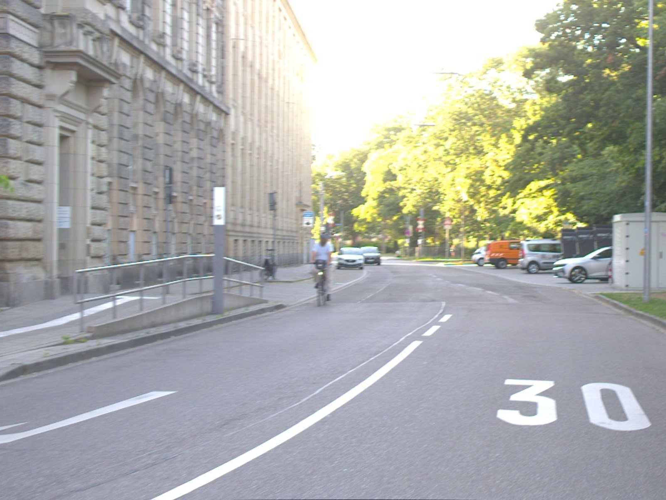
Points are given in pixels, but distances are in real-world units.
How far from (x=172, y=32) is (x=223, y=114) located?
33.8 ft

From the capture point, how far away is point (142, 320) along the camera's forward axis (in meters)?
21.8

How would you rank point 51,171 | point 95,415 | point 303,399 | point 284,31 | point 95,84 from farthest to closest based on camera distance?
point 284,31
point 95,84
point 51,171
point 303,399
point 95,415

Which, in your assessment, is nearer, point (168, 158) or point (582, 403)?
point (582, 403)

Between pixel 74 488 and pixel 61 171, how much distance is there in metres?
18.4

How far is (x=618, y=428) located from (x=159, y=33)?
32.2 m

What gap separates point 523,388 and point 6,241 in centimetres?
1198

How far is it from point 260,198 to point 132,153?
31.0 metres

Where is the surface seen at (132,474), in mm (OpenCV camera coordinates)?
(-1270, 1411, 9038)

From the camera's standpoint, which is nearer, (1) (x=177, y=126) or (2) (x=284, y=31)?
(1) (x=177, y=126)

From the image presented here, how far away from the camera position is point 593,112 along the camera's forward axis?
48.6 meters

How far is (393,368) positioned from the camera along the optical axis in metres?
16.5

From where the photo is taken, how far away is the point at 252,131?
63.6 meters

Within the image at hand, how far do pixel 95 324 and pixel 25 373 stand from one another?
4.52m

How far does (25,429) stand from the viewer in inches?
449

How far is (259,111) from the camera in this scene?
6637 centimetres

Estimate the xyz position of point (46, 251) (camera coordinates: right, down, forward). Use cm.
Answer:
(-514, 2, 2567)

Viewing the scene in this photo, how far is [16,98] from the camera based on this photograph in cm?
2411

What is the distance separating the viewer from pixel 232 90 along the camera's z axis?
5914 cm

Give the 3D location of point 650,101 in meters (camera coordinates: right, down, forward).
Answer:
(9.48, -4.41, 42.45)

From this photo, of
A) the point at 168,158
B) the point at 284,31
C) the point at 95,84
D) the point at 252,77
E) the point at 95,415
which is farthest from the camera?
the point at 284,31

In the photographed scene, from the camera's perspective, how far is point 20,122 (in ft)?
79.0
